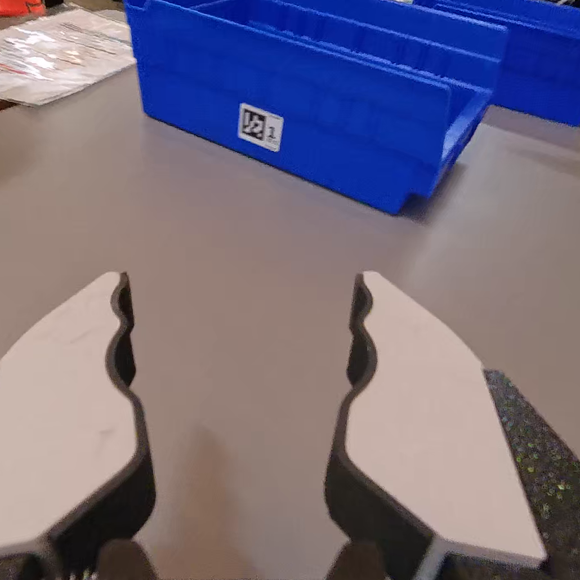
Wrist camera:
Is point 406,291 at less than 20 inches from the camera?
yes

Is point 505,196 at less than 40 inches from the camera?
yes

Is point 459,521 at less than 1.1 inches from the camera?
no

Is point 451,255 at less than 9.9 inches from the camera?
no

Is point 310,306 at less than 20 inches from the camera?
yes

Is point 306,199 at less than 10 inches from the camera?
no

